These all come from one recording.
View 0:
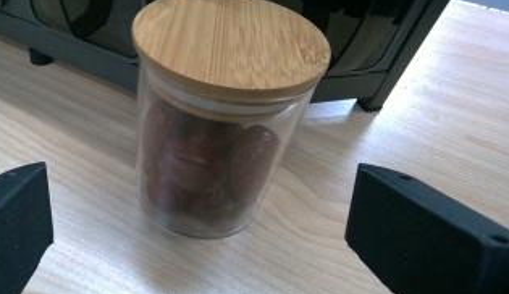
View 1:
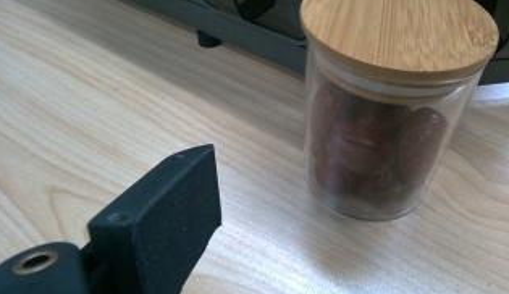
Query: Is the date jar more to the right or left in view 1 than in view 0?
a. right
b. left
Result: a
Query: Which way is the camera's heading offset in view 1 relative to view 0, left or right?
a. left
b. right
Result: a
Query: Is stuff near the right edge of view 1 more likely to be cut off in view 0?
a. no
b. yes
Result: a
